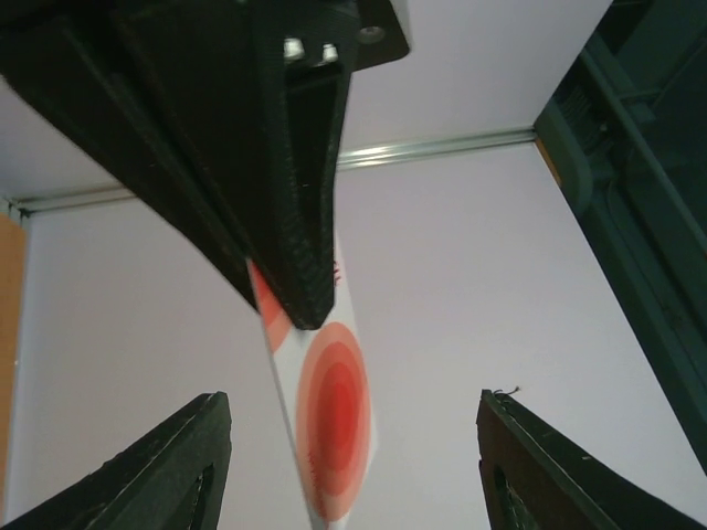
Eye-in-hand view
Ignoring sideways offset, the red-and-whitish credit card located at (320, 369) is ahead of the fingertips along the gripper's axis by 22 millimeters.
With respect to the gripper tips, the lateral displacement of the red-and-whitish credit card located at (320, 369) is 9 millimeters to the left.
